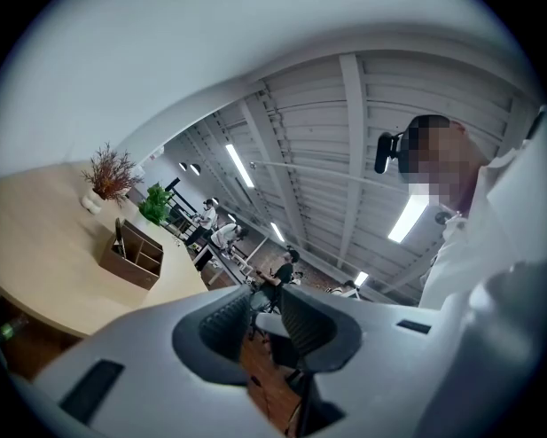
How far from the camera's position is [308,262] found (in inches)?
185.09

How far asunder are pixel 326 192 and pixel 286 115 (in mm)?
1633

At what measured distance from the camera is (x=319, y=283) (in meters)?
4.262

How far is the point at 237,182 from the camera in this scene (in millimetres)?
4813

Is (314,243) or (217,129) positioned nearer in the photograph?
(217,129)

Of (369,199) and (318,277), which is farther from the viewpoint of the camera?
(318,277)

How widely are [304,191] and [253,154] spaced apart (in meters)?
1.620

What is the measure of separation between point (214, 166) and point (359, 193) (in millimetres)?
5232

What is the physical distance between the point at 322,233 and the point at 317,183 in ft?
6.326

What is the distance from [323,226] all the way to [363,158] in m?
2.521

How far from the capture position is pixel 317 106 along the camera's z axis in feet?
4.733

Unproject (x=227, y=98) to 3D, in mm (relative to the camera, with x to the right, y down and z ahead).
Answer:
(-573, -1533, 1314)

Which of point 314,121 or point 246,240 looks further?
point 246,240

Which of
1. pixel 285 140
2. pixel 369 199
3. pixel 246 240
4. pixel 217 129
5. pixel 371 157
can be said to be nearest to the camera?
pixel 371 157

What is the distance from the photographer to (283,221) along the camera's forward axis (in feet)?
16.301

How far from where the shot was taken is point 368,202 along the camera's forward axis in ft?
6.866

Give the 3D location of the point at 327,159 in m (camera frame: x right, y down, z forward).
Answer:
(0.897, -0.992, 2.038)

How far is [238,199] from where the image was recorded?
524.0 centimetres

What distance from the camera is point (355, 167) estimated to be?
148.7cm

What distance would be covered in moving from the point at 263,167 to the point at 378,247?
3482mm

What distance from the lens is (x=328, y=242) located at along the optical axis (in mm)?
4178

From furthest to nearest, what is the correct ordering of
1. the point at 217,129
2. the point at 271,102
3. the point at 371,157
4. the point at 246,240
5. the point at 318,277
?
the point at 246,240 → the point at 318,277 → the point at 217,129 → the point at 271,102 → the point at 371,157

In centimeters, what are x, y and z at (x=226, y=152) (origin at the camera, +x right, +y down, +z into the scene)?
(-139.0, -200.5, 362.9)
